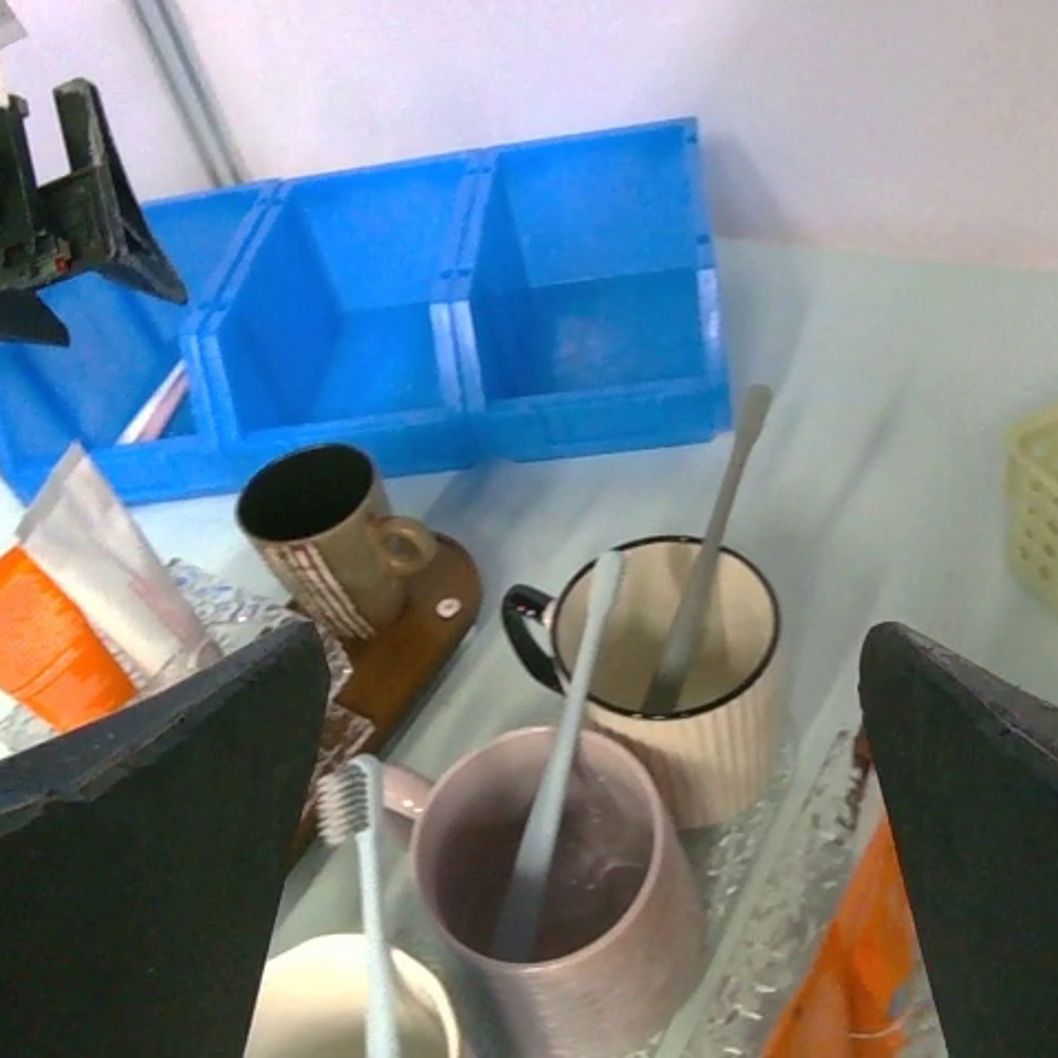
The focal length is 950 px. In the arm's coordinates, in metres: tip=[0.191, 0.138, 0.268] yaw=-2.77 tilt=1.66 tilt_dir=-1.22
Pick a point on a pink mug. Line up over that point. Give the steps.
Pink mug: pixel (600, 990)
Going straight down, the gripper lands: below the image
Gap right in the image ~ -0.037 m
Gap up in the image ~ 0.017 m
Image right, in the arm's axes = (cos(yaw), sin(yaw)) = (cos(-2.77), sin(-2.77)) = (-0.932, -0.363)
Image up, in the arm's axes = (-sin(yaw), cos(yaw)) = (0.363, -0.932)
Move = gap right * image right + gap up * image up = -0.037 * (-0.932, -0.363) + 0.017 * (0.363, -0.932) = (0.041, -0.002) m
New position = tip + move = (0.191, 0.138) + (0.041, -0.002) = (0.232, 0.136) m
Distance to move = sqrt(0.041**2 + (-0.002)**2) = 0.041 m
Lined up already (within 0.02 m)? 0.041 >= 0.02, so no
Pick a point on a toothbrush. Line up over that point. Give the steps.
Toothbrush: pixel (516, 931)
Going straight down, the gripper lands: below the image
Gap right in the image ~ -0.072 m
Gap up in the image ~ 0.047 m
Image right, in the arm's axes = (cos(yaw), sin(yaw)) = (cos(-2.77), sin(-2.77)) = (-0.932, -0.363)
Image up, in the arm's axes = (-sin(yaw), cos(yaw)) = (0.363, -0.932)
Move = gap right * image right + gap up * image up = -0.072 * (-0.932, -0.363) + 0.047 * (0.363, -0.932) = (0.084, -0.018) m
New position = tip + move = (0.191, 0.138) + (0.084, -0.018) = (0.275, 0.120) m
Distance to move = sqrt(0.084**2 + (-0.018)**2) = 0.086 m
Lined up already (within 0.02 m)? 0.086 >= 0.02, so no
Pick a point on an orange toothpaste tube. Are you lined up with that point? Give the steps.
Orange toothpaste tube: pixel (9, 627)
Going straight down, the gripper lands: below the image
Gap right in the image ~ -0.231 m
Gap up in the image ~ 0.120 m
Image right, in the arm's axes = (cos(yaw), sin(yaw)) = (cos(-2.77), sin(-2.77)) = (-0.932, -0.363)
Image up, in the arm's axes = (-sin(yaw), cos(yaw)) = (0.363, -0.932)
Move = gap right * image right + gap up * image up = -0.231 * (-0.932, -0.363) + 0.120 * (0.363, -0.932) = (0.259, -0.028) m
New position = tip + move = (0.191, 0.138) + (0.259, -0.028) = (0.450, 0.110) m
Distance to move = sqrt(0.259**2 + (-0.028)**2) = 0.261 m
Lined up (within 0.02 m)? 0.261 >= 0.02, so no
